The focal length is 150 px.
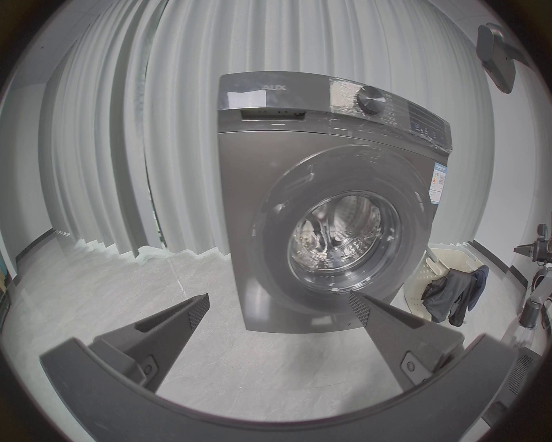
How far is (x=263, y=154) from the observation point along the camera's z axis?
27.0cm

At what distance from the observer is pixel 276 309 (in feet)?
1.50

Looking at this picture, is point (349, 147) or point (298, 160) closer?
point (349, 147)

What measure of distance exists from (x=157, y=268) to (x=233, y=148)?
1.05 metres

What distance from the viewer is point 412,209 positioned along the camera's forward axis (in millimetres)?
270

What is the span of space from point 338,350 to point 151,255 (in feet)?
4.43

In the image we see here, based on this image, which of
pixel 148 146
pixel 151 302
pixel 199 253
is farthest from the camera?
pixel 199 253

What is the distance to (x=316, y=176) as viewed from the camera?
263mm

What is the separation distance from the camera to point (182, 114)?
2.165 feet

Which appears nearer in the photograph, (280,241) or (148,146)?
(280,241)

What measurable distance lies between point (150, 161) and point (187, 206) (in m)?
0.39

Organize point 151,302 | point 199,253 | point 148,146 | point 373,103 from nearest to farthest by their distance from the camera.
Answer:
point 373,103, point 151,302, point 148,146, point 199,253

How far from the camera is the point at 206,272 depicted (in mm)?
867

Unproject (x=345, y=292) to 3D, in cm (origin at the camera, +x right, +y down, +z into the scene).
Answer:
(21.2, 21.6, 40.2)

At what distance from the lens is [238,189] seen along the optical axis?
303mm

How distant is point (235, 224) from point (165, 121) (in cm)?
90.1

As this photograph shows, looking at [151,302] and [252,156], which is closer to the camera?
[252,156]

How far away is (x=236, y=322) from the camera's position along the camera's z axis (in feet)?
1.94

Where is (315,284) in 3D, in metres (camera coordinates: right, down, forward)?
(0.119, 0.188, 0.412)

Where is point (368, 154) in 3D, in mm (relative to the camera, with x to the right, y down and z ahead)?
(172, -121, 236)

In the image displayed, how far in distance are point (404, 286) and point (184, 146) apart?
1.61m

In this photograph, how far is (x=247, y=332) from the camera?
54.6cm

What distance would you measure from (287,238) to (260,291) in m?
0.21
